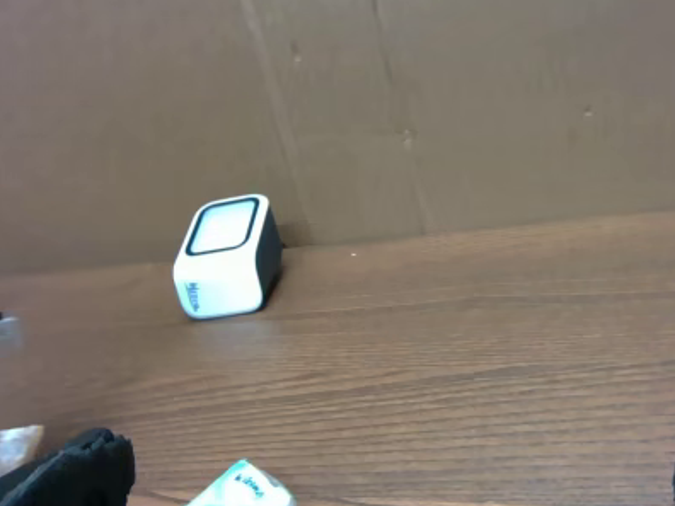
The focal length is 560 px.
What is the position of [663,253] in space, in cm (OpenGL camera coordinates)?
(29.4, 0.0, -46.2)

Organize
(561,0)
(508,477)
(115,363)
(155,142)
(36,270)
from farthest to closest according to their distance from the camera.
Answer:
(36,270)
(155,142)
(115,363)
(561,0)
(508,477)

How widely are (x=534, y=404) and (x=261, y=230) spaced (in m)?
0.341

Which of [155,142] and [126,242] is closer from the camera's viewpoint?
[155,142]

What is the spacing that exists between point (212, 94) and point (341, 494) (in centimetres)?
49.0

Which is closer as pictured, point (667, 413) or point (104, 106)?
point (667, 413)

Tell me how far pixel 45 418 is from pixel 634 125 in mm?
600

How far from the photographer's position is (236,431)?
0.411m

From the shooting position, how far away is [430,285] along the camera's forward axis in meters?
0.529

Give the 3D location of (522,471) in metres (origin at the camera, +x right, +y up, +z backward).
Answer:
(0.106, -0.125, -0.303)

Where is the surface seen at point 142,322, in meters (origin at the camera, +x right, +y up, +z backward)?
(-0.207, -0.076, -0.630)

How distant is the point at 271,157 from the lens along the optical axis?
0.677 m

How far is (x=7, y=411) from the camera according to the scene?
0.531m

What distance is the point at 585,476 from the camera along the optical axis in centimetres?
28.6

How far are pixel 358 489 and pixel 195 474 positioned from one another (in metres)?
0.121

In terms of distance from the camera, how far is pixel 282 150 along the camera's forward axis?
666 millimetres

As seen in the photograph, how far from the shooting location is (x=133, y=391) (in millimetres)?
504

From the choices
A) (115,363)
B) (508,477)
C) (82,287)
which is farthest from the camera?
(82,287)

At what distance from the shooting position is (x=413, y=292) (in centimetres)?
52.4

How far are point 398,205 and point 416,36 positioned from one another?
7.42 inches

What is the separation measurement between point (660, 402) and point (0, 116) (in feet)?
2.776

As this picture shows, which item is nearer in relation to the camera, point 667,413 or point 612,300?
point 667,413

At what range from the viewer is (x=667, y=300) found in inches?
15.76
